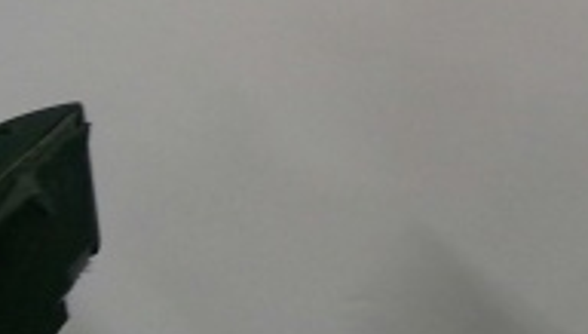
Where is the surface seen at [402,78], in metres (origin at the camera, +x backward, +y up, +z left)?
(-0.176, 0.024, -0.029)

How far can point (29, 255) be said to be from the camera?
0.076m

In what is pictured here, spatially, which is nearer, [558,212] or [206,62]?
[558,212]

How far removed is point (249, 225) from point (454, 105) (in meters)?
0.060

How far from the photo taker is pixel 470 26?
180mm

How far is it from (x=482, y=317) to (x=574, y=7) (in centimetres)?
9.2

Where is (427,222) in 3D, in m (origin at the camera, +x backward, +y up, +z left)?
(-0.157, -0.013, -0.032)

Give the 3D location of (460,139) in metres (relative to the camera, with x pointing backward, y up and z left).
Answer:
(-0.165, 0.007, -0.042)

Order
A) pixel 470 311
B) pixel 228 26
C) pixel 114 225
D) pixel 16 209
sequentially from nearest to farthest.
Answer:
1. pixel 16 209
2. pixel 470 311
3. pixel 114 225
4. pixel 228 26

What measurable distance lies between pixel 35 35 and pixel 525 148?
14.1 cm

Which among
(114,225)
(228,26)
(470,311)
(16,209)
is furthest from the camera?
(228,26)

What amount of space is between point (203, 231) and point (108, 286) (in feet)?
0.080

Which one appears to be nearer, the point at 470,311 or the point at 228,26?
the point at 470,311

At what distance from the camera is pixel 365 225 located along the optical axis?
0.522ft

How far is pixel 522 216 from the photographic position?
155mm

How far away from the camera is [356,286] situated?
153 mm

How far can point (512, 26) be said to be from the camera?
0.179m

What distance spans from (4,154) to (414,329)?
3.84 inches

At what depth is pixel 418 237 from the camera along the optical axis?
0.511 feet

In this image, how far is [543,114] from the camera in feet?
0.542

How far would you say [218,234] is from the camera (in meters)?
0.163

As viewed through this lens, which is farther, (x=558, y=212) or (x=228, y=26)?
(x=228, y=26)
